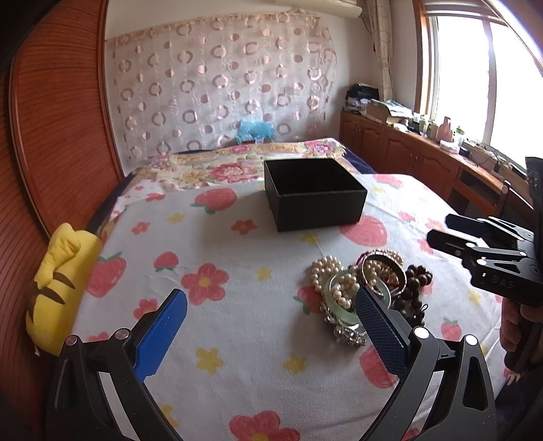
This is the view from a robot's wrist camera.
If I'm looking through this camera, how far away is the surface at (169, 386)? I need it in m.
Roughly 0.127 meters from the viewpoint.
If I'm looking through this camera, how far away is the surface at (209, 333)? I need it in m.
Roughly 0.173 meters from the viewpoint.
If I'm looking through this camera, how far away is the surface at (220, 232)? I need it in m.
Roughly 0.286 meters from the viewpoint.
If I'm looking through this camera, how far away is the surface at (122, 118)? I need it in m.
Roughly 1.478 meters from the viewpoint.
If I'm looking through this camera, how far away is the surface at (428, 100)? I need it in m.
Roughly 1.263 meters from the viewpoint.
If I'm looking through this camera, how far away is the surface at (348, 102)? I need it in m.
Roughly 1.877 meters from the viewpoint.
